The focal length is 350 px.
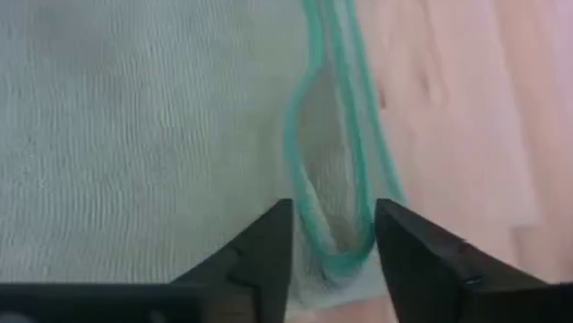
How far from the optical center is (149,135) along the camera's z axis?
167 mm

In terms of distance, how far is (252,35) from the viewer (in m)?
0.18

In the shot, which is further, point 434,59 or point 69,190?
point 434,59

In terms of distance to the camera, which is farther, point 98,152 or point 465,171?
point 465,171

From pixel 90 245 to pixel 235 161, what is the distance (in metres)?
0.07

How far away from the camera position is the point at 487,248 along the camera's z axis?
181mm

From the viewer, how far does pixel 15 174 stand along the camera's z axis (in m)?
0.16

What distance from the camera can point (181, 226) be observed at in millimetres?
163

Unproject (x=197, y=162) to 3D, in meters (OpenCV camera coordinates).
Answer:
(-0.042, 0.000, 0.168)

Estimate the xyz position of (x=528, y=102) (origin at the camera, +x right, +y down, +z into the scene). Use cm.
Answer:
(14.1, -3.4, 19.7)

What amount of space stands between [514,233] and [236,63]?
171 mm

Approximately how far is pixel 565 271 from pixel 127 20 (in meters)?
0.26

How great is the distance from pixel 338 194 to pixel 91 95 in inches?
4.92

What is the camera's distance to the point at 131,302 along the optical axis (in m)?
0.04

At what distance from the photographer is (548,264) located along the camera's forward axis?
183 millimetres

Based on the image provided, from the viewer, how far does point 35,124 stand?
0.16 m

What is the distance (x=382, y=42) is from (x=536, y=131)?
103 mm

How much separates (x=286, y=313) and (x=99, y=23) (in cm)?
16.4

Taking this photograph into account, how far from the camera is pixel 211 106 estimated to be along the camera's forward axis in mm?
173

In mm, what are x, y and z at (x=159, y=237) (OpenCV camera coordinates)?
(-57, 34, 161)

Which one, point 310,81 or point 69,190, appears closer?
point 69,190
